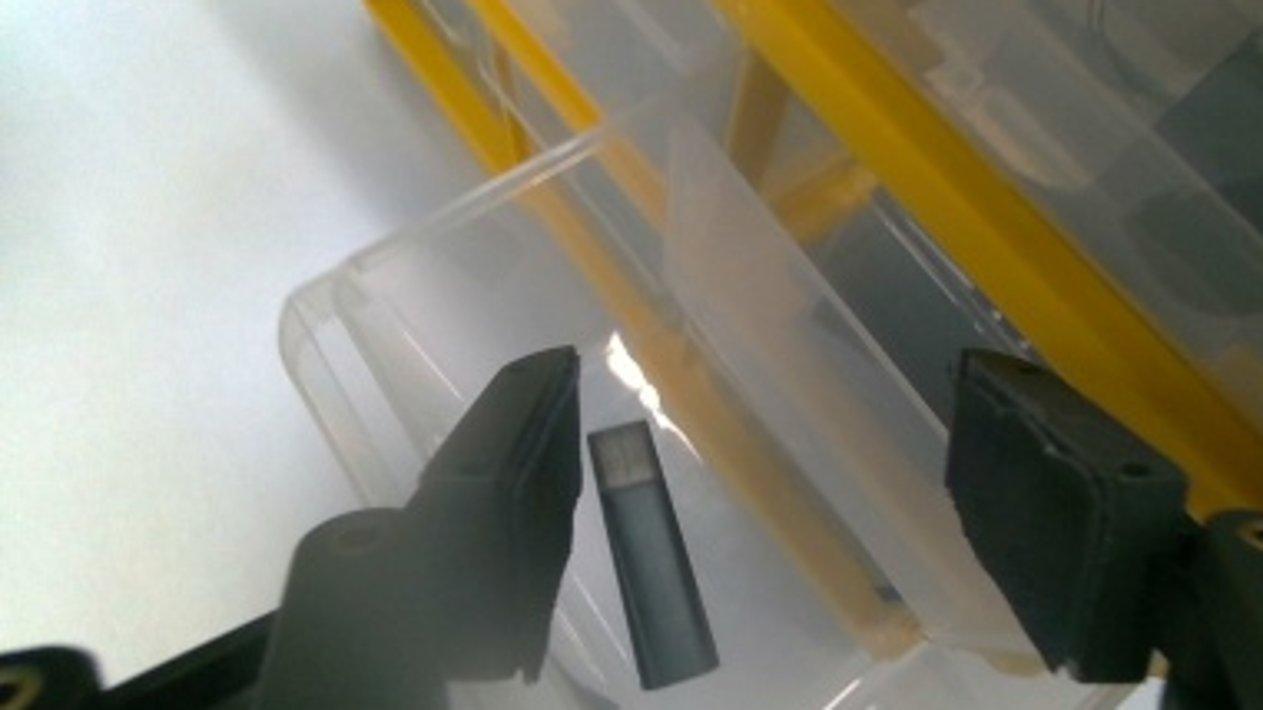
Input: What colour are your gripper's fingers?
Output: Dark grey or black
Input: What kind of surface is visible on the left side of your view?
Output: A plain white surface
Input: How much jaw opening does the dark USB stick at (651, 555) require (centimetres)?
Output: 1.7cm
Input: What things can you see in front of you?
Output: I can see clear plastic containers, yellow frame-like parts, a small dark stick-shaped object and my dark gripper fingers.
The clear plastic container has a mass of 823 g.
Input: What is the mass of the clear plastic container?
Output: The clear plastic container has a mass of 823 g.
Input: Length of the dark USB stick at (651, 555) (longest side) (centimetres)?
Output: 6.0cm
